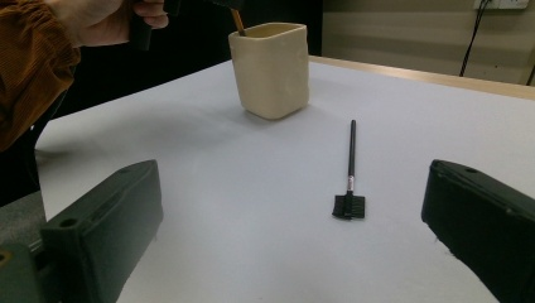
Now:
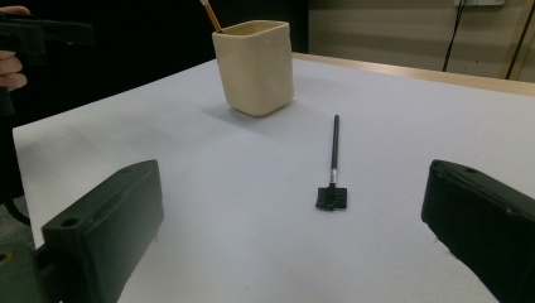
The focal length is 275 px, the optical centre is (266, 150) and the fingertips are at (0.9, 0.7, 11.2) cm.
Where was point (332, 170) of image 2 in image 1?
[349, 177]
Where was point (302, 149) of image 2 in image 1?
[318, 154]
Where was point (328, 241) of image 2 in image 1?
[345, 252]
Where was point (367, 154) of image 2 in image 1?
[386, 161]
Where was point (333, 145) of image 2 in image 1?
[350, 151]
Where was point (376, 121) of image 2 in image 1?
[394, 127]
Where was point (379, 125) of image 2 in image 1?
[397, 131]
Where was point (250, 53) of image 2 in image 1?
[266, 56]
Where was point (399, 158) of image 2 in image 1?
[418, 166]
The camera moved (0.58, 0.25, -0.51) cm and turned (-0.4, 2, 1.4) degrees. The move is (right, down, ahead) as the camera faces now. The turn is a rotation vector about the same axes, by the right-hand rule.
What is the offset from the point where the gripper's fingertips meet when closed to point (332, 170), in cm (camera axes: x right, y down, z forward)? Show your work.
Match in image 1: (349, 177)
Lens distortion: small
With the camera's turn undone = (349, 177) rotated by (0.4, -2, -1.4) degrees = (339, 173)
Shift in x = 339 - 332 = 7 px, too small to triangulate
Depth by eye ≈ 26.3 cm
Right of the camera = (x - centre x) · depth / focal length = (332 - 266) · 26.3 / 275 = 6.3 cm
Down from the camera = (y - centre y) · depth / focal length = (170 - 150) · 26.3 / 275 = 1.9 cm
From the fingertips = (right, down, depth) - fingertips = (6.3, 1.9, 26.3) - (0.9, 0.7, 11.2) = (5.4, 1.2, 15.1) cm
Between the fingers? no
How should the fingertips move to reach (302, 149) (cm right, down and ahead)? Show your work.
Match in image 1: (318, 154)
Lens distortion: small
With the camera's turn undone = (318, 154) rotated by (0.4, -2, -1.4) degrees = (308, 151)
Shift in x = 308 - 302 = 6 px, too small to triangulate
Depth by eye ≈ 30.4 cm
Right of the camera = (x - centre x) · depth / focal length = (302 - 266) · 30.4 / 275 = 4.0 cm
Down from the camera = (y - centre y) · depth / focal length = (149 - 150) · 30.4 / 275 = -0.1 cm
From the fingertips = (right, down, depth) - fingertips = (4.0, -0.1, 30.4) - (0.9, 0.7, 11.2) = (3.1, -0.8, 19.2) cm
Between the fingers? no
